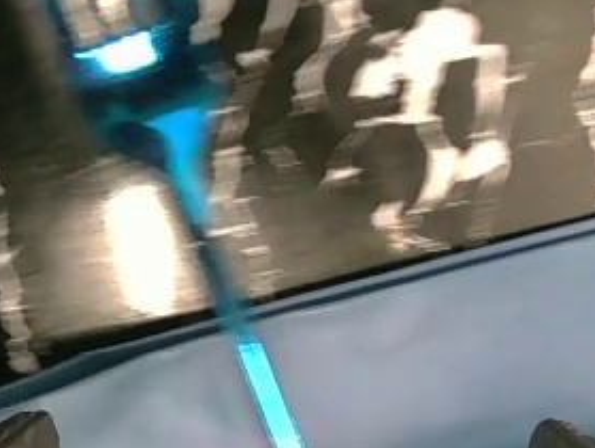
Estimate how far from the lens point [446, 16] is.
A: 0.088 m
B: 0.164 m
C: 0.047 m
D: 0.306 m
B: 0.164 m
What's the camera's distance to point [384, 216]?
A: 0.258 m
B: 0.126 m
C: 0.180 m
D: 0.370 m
C: 0.180 m
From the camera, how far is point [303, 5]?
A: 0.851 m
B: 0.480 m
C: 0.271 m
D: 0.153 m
D: 0.153 m
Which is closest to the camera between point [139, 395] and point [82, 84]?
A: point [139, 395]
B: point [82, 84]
B: point [82, 84]
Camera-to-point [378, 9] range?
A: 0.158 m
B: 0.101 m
A: 0.158 m
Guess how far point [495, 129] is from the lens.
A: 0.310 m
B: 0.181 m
B: 0.181 m
